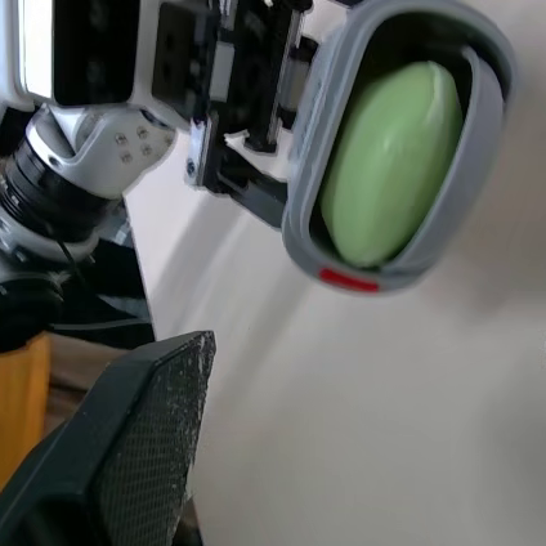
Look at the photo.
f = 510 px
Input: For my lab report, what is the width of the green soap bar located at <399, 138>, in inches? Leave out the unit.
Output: 1.1
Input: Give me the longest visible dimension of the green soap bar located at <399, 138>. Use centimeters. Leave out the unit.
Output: 4.9
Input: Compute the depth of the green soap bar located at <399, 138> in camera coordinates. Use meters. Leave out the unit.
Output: 0.110
